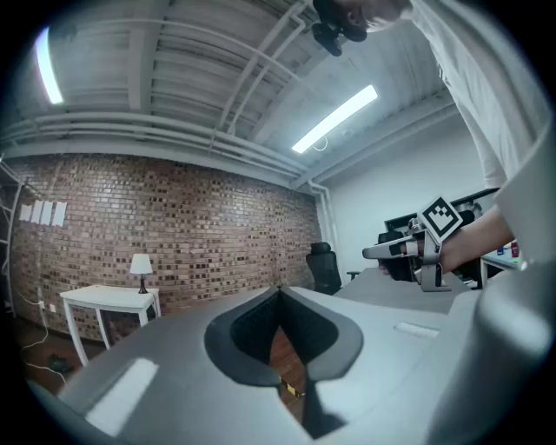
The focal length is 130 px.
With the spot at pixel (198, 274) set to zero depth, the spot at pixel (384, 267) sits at -114 centimeters.
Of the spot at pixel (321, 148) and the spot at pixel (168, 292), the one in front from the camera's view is the spot at pixel (168, 292).
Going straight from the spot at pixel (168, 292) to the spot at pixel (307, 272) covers 223 centimeters.
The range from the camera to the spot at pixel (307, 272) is 242 centimeters.
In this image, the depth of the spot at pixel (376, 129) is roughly 138 centimeters.
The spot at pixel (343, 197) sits 254 centimeters from the camera.
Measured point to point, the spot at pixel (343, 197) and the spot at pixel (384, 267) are 266 centimeters apart.
